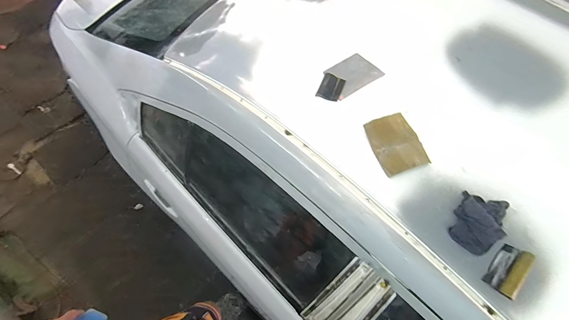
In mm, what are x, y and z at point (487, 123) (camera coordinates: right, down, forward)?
(481, -87, 684)

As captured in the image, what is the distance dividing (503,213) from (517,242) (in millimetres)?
73

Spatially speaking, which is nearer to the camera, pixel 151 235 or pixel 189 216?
pixel 189 216

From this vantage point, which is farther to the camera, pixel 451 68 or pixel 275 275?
pixel 275 275

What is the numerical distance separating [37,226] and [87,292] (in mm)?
557

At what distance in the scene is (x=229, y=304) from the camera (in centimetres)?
120.7

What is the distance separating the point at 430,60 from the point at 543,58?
0.980 feet

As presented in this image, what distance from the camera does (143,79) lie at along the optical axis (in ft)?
3.02

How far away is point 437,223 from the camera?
0.61 m

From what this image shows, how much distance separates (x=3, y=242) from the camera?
177.5 cm

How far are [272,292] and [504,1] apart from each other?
119.5 cm

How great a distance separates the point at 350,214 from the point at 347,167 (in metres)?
0.11

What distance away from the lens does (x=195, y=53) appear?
85.7 cm

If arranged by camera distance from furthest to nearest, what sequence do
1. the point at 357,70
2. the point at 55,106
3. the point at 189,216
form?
the point at 55,106, the point at 189,216, the point at 357,70

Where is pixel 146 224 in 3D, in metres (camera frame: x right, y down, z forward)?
(-0.936, 0.436, 1.945)

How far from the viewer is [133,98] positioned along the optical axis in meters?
1.02

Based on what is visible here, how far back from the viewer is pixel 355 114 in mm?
687

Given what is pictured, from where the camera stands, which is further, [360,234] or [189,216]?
[189,216]

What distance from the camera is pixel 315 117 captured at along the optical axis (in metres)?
0.70

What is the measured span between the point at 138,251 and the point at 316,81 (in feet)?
5.72

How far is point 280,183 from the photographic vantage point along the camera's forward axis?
0.69 m

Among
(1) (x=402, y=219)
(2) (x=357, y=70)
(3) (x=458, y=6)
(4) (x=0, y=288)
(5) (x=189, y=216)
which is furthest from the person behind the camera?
(4) (x=0, y=288)

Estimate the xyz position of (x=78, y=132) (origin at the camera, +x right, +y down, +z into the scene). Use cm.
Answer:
(-149.7, -20.2, 208.8)
